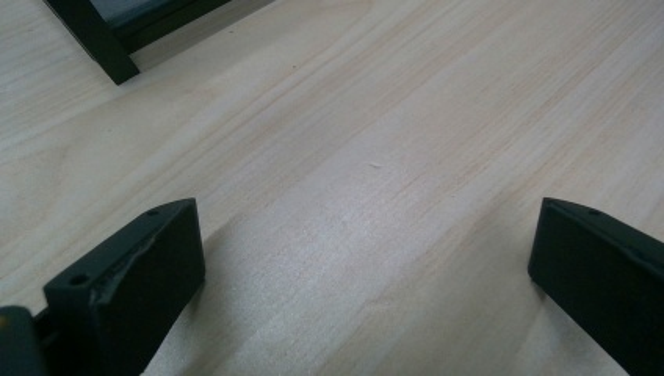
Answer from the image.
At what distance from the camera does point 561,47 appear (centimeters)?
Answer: 18.5 centimeters
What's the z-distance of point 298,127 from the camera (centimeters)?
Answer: 16.1 centimeters
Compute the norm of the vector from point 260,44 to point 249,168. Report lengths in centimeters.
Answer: 8.0 centimeters
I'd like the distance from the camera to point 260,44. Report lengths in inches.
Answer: 7.4 inches
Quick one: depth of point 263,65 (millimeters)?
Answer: 181 millimeters
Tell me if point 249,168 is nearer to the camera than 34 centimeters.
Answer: Yes
